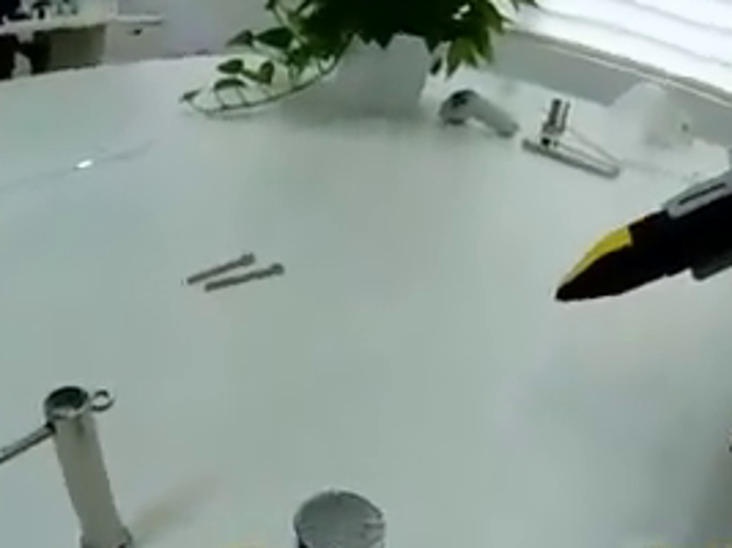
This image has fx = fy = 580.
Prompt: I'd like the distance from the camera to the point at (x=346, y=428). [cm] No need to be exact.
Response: approx. 24 cm

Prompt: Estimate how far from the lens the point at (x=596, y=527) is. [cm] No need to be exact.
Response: approx. 20 cm

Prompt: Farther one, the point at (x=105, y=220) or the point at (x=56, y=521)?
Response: the point at (x=105, y=220)

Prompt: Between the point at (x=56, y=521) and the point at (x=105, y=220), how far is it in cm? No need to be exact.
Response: approx. 27 cm

